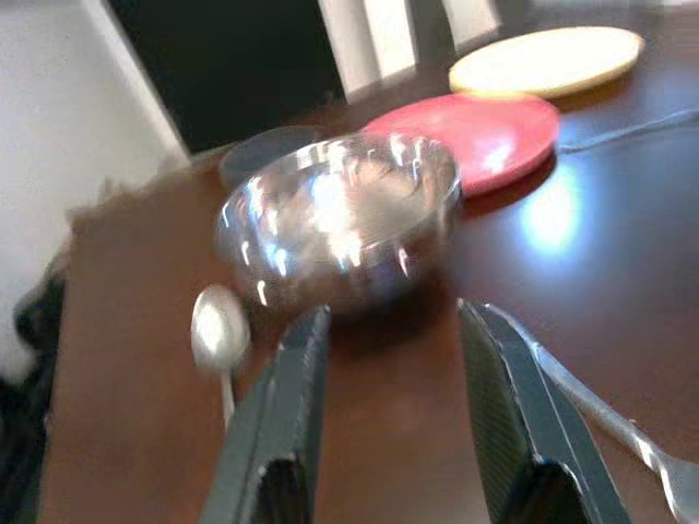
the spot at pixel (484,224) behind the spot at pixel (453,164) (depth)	2.2 inches
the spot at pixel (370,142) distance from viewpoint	12.8 inches
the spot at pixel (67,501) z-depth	9.4 inches
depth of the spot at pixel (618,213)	11.7 inches
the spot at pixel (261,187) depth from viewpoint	12.3 inches
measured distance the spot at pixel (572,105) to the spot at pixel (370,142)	9.6 inches
